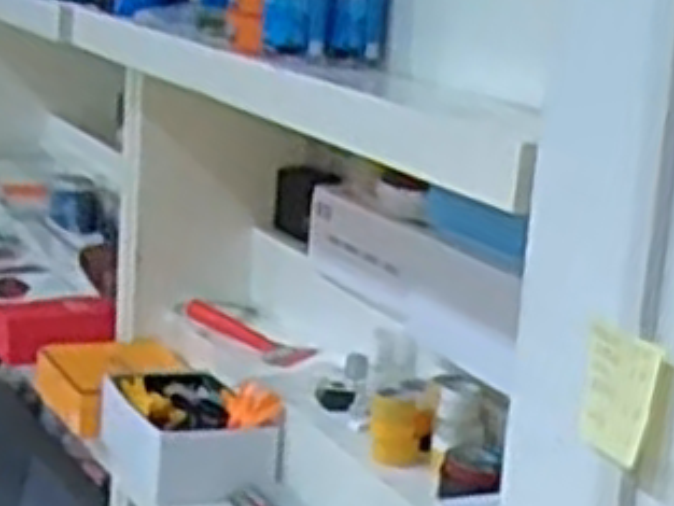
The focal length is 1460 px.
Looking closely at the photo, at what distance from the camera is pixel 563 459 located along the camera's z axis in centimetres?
90.6

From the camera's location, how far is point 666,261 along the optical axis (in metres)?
0.83

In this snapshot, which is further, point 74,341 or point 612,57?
point 74,341

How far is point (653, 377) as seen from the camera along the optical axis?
819 millimetres

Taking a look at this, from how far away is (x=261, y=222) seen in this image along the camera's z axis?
226.3 cm

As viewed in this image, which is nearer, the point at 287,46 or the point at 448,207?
the point at 287,46

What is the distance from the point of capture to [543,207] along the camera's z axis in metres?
0.97

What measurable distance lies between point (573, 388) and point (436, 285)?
82.3 cm

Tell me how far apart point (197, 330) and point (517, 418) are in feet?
3.74

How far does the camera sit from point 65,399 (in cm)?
212.9

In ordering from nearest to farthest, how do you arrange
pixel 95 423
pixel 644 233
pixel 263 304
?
pixel 644 233
pixel 95 423
pixel 263 304

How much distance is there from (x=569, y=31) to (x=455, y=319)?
70.7cm

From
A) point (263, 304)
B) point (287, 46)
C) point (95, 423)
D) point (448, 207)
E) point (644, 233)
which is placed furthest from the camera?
point (263, 304)

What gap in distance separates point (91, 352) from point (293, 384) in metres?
0.55

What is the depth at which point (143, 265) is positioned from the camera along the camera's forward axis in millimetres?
2267

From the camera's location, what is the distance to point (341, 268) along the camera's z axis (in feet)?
6.43

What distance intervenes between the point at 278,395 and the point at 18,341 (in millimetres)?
637

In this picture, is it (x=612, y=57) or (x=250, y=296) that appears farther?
(x=250, y=296)

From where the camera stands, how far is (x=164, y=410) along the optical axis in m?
1.86

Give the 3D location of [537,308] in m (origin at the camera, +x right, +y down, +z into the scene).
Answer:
(0.133, 0.037, 0.964)

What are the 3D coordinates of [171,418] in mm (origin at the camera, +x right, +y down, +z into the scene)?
(-205, 207, 1835)

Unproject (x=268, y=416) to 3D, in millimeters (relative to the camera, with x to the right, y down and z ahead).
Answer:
(-85, 204, 1824)

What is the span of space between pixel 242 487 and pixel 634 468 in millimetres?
1014
